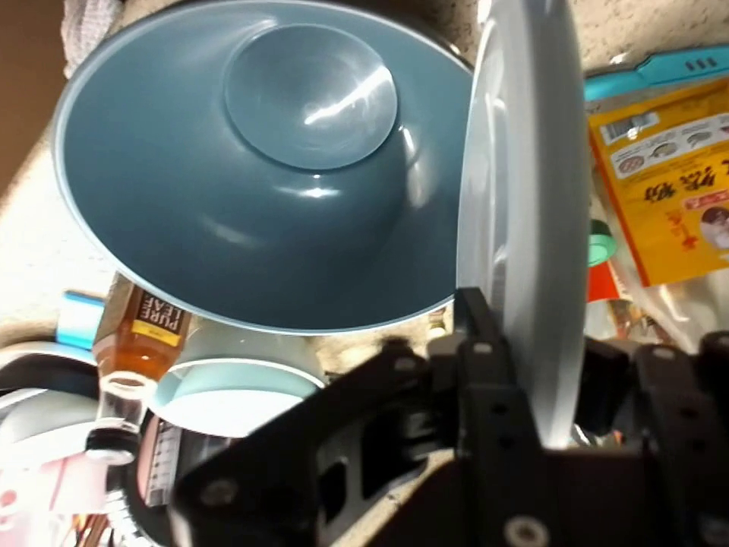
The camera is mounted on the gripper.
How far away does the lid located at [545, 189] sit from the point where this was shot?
around 5 inches
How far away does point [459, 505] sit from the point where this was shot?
around 3 inches
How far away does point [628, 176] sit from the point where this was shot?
around 16 inches
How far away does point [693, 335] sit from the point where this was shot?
around 14 inches
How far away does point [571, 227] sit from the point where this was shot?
around 5 inches
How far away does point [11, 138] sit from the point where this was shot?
around 30 inches
